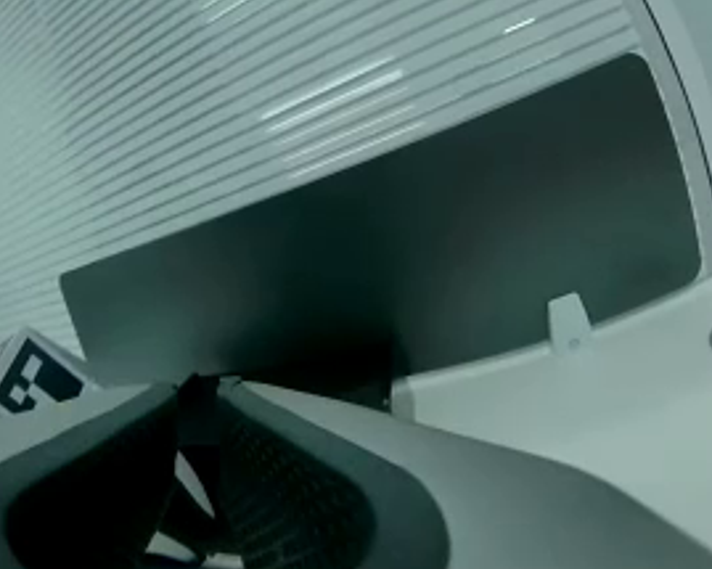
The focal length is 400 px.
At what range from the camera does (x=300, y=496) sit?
0.085m

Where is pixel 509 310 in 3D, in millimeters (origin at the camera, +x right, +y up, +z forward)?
(156, -30, 437)

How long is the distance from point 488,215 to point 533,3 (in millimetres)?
226

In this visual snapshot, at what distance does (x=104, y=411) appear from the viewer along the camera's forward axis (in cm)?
8.2

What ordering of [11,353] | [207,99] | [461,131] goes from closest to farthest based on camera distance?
[11,353] < [461,131] < [207,99]

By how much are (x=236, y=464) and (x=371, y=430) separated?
39 mm

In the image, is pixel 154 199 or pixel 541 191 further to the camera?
pixel 154 199

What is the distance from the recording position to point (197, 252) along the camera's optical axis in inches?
17.93

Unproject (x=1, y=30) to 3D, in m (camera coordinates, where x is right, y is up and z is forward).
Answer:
(-0.617, 0.448, 0.426)

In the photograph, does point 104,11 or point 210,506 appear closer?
point 210,506

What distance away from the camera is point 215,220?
0.440 meters

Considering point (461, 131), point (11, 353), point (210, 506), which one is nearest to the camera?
point (11, 353)

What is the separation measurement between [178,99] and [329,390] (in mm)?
390

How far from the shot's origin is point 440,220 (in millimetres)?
415

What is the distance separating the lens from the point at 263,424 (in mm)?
92

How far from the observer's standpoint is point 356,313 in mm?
454

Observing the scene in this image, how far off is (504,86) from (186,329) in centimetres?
46.4

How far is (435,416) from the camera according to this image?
410 mm

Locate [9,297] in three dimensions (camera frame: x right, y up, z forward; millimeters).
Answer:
(-635, -63, 576)

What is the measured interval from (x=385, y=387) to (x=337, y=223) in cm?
17.1

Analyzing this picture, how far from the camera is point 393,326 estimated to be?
17.88 inches

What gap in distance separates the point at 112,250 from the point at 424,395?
453 mm

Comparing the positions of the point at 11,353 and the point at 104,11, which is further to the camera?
the point at 104,11
